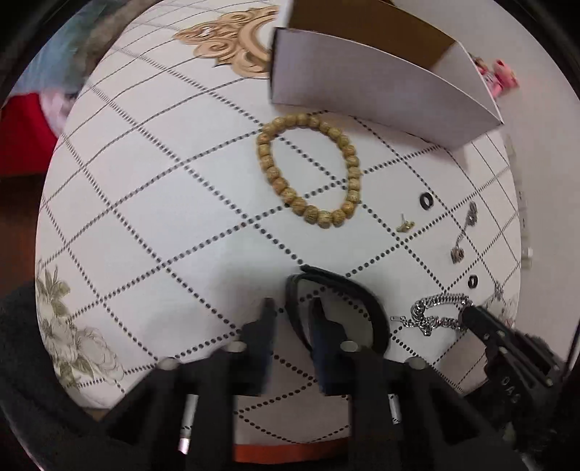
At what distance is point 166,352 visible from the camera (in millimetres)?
109

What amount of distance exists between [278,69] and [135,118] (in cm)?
11.3

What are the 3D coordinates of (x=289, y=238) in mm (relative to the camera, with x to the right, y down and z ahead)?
(-1, -4, 125)

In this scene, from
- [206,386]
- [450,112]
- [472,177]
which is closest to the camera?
[206,386]

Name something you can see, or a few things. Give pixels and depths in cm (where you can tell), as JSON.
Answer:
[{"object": "wooden bead bracelet", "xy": [279, 188]}, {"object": "black band bracelet", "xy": [363, 293]}, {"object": "open white cardboard box", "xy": [370, 82], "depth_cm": 9.4}]

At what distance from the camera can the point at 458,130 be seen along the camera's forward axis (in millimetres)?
115

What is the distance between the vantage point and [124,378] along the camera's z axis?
100mm

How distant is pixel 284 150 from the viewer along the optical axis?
129 mm

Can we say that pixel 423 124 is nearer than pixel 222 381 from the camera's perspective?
No

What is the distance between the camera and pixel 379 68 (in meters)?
0.081

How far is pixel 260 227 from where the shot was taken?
4.85 inches

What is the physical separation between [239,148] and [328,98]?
6.4 cm

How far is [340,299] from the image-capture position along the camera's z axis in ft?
0.417

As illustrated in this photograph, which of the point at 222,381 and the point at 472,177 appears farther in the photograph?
the point at 472,177

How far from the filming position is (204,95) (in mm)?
124

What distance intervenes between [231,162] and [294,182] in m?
0.040

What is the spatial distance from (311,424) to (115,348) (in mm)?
143

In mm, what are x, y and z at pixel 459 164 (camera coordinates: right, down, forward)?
(156, -76, 153)
